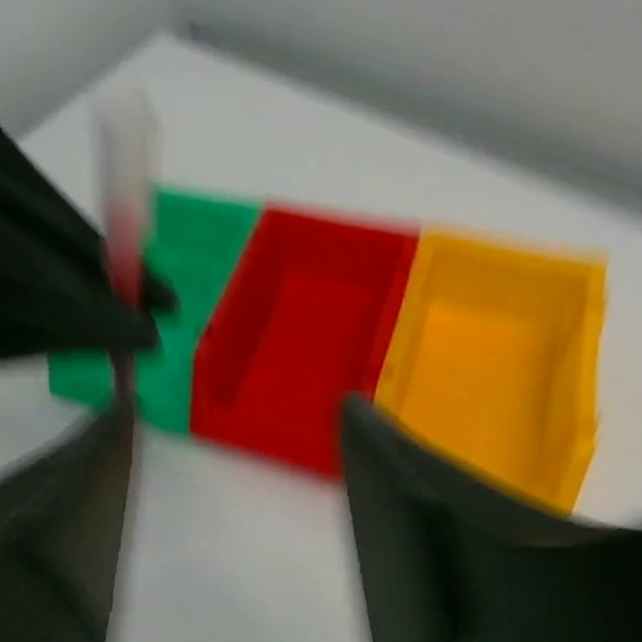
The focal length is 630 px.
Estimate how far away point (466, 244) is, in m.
0.429
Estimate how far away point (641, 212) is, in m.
0.525
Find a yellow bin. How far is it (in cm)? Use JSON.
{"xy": [489, 375], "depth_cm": 45.1}
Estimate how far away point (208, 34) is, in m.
0.864
